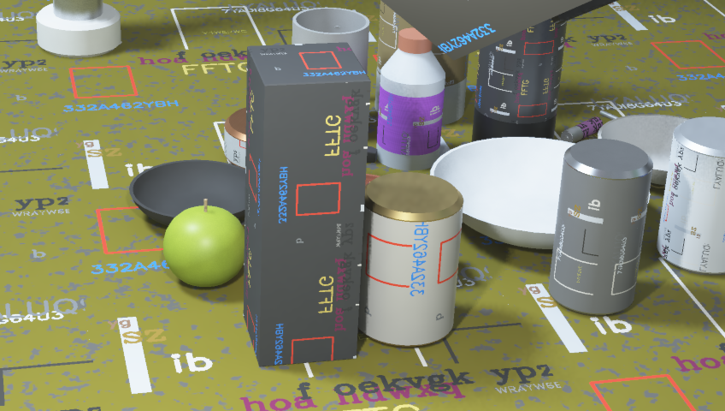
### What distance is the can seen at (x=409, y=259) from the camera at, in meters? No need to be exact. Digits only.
1.1

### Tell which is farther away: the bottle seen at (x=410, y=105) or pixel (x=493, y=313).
bottle seen at (x=410, y=105)

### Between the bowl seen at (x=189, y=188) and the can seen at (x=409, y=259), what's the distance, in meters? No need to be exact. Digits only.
0.3

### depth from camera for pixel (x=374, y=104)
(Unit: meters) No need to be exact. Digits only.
1.5

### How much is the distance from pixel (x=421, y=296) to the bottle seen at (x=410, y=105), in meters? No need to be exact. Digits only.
0.3

